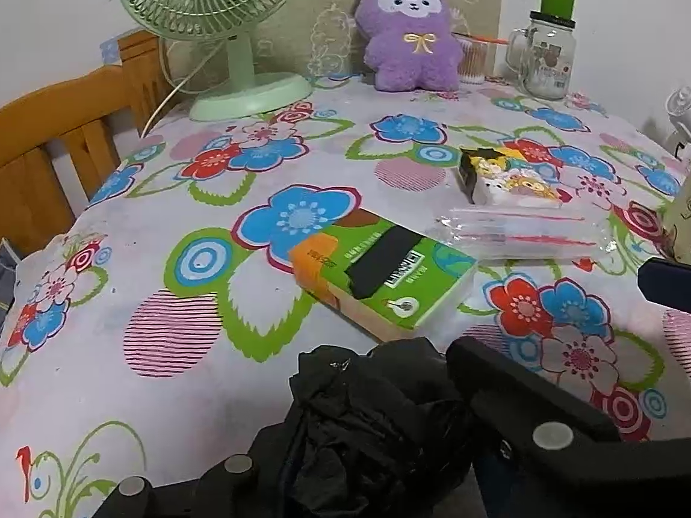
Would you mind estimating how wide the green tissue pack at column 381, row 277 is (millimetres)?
72 millimetres
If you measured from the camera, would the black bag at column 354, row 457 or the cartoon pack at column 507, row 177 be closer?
The black bag
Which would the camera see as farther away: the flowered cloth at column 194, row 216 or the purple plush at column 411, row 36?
The purple plush
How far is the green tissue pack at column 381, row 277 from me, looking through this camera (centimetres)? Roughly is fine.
16 centimetres
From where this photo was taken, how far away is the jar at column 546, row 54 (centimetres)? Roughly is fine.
42 centimetres
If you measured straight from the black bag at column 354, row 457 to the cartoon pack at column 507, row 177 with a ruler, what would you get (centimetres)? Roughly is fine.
20 centimetres
